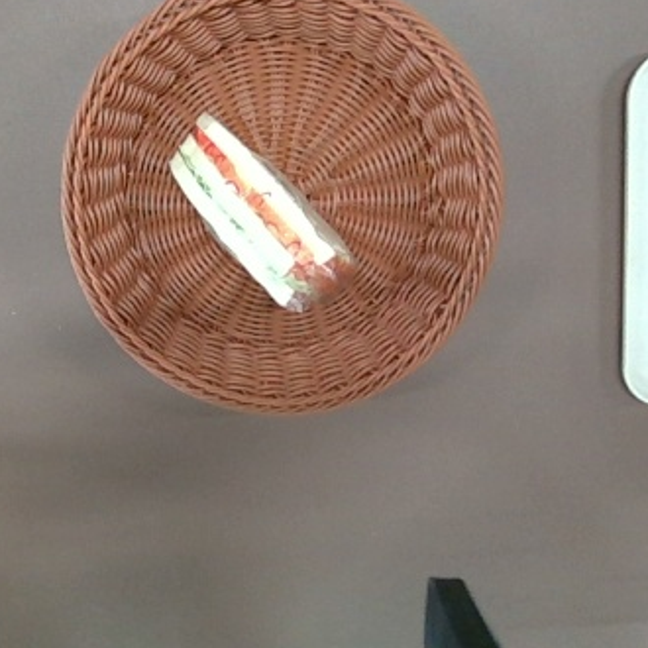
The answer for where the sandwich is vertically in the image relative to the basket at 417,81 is down.
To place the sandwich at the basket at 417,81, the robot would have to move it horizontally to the right in the image.
